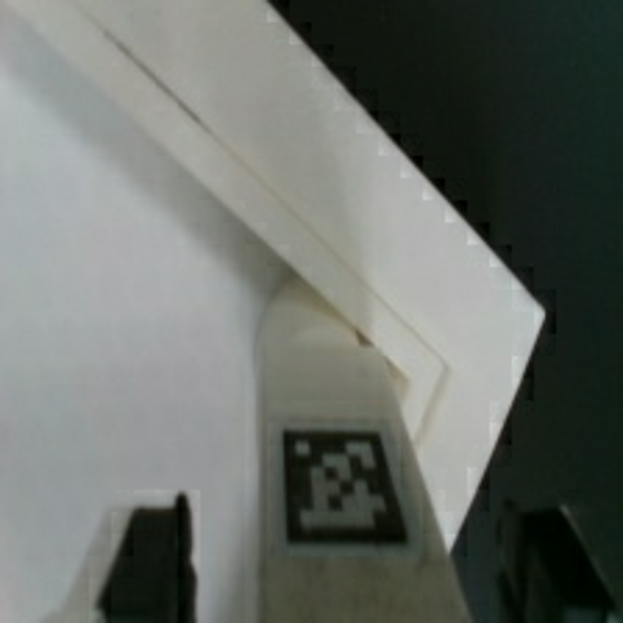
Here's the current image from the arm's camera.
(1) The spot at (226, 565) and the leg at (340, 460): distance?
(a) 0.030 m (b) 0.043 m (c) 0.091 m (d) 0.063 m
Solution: (c) 0.091 m
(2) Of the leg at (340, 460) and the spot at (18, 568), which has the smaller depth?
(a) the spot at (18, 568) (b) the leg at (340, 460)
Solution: (b) the leg at (340, 460)
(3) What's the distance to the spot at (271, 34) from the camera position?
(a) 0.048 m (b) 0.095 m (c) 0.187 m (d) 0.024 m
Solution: (b) 0.095 m
